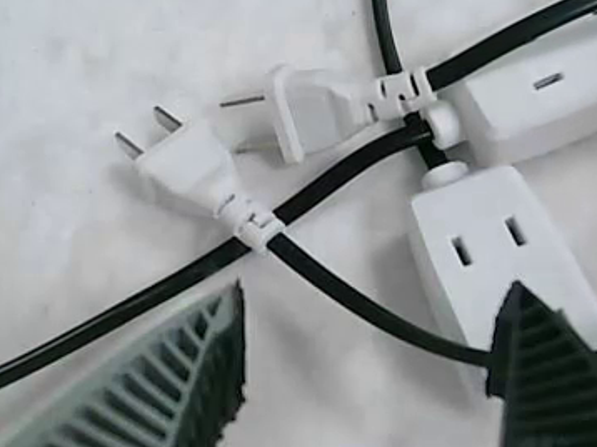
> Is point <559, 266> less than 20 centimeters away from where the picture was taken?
yes
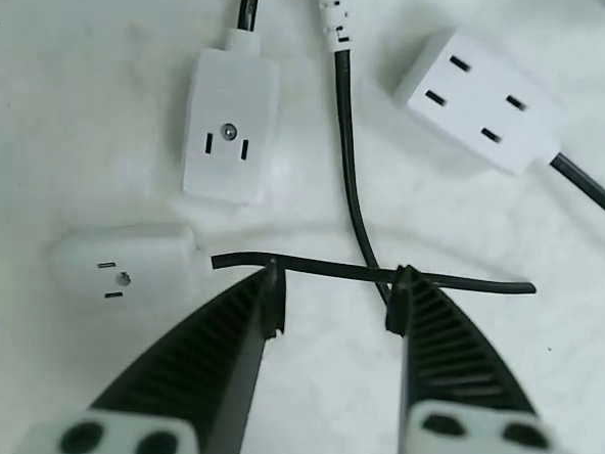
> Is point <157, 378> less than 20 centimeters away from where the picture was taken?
yes
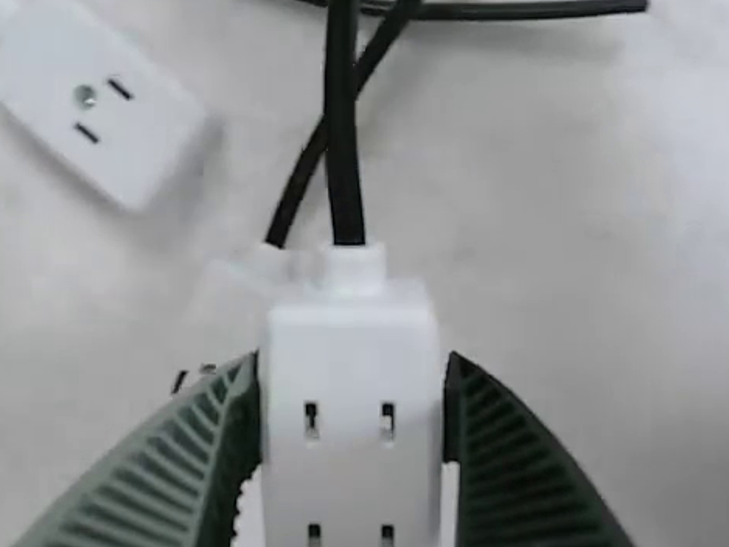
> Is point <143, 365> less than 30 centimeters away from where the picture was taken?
yes
